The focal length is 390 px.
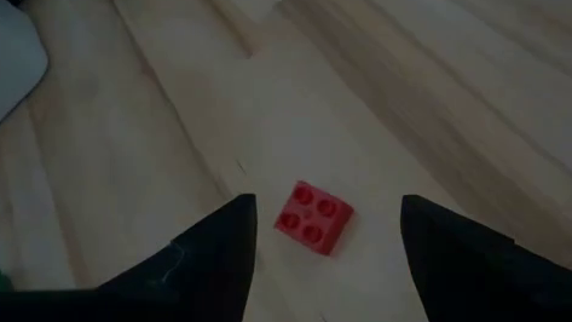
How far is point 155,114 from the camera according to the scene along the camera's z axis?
12.88 inches

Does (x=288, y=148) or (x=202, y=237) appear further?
(x=288, y=148)

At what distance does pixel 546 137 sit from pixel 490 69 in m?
0.050

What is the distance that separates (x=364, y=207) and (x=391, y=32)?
0.393 ft

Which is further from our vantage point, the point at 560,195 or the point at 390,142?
the point at 390,142

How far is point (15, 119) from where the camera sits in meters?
0.413

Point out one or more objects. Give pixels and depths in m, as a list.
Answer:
- small red block (313,216): 0.219 m

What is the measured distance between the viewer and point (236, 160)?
0.278 meters

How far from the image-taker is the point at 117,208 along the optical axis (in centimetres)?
31.1

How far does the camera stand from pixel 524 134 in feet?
0.674

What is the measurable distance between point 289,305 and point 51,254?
8.54 inches

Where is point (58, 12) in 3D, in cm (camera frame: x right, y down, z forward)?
(-26.1, -17.0, 44.6)

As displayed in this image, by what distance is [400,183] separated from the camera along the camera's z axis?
225 millimetres

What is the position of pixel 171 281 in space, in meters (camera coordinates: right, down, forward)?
(-0.018, 0.019, 0.062)

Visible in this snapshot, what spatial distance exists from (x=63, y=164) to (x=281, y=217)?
0.240 m

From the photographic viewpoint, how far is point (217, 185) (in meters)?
0.279

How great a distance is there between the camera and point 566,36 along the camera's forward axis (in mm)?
211

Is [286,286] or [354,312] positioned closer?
[354,312]
